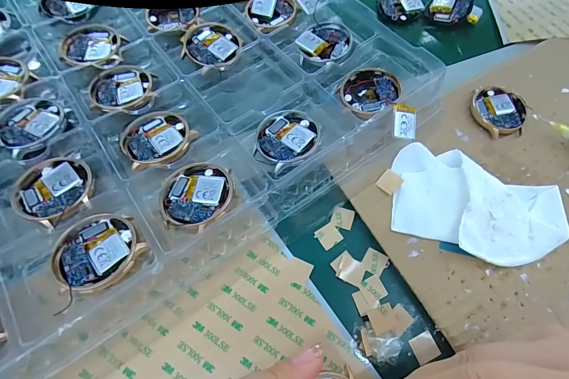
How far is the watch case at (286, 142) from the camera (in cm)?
23.2
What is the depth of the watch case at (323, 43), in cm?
27.2
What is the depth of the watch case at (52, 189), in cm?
20.7
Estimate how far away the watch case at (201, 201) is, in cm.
20.8
